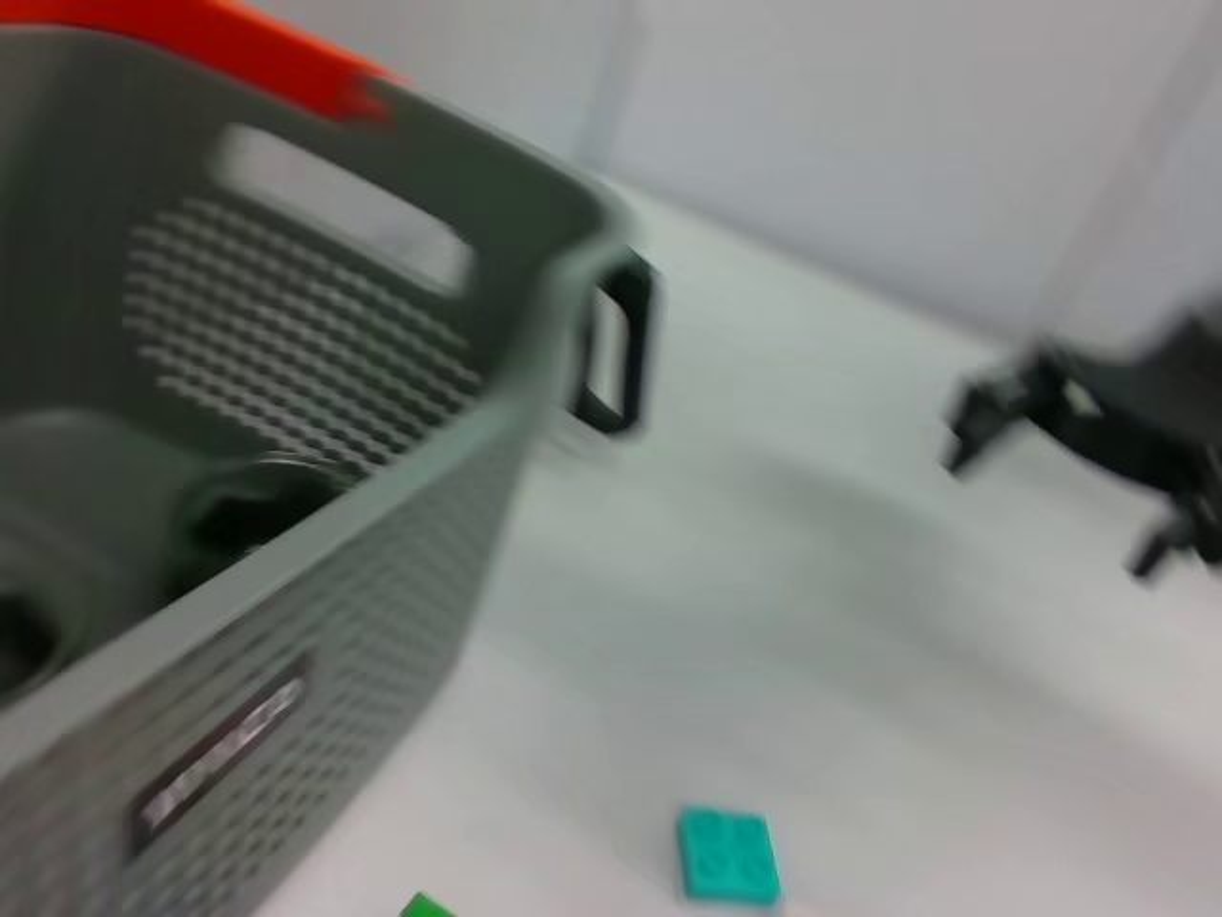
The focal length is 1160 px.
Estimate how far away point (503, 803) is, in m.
0.409
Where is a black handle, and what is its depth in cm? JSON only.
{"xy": [631, 285], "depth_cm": 54.1}
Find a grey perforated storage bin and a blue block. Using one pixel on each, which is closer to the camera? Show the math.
Grey perforated storage bin: at (193, 329), depth ≈ 47.4 cm
Blue block: at (728, 858), depth ≈ 40.3 cm
Depths: 40.3 < 47.4
Closer: blue block
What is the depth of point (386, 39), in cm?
71.6
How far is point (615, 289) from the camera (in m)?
0.544
